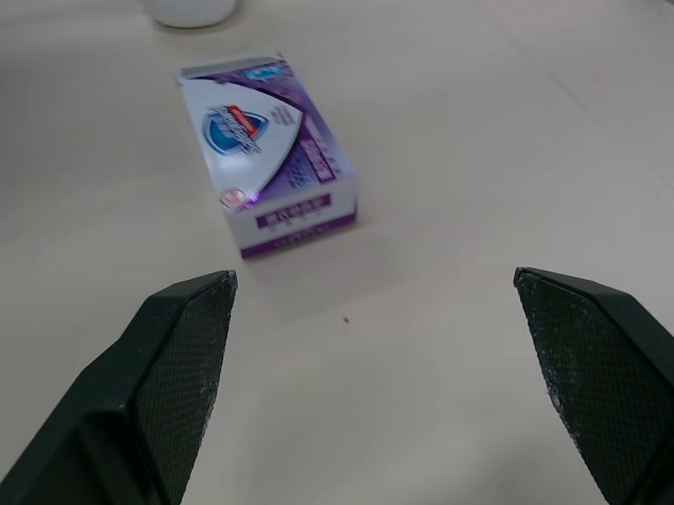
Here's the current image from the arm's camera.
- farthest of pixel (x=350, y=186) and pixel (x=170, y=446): pixel (x=350, y=186)
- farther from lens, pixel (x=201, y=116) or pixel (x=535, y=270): pixel (x=201, y=116)
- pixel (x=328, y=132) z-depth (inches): 8
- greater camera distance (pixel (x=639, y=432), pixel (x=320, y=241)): pixel (x=320, y=241)
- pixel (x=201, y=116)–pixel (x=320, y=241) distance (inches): 3
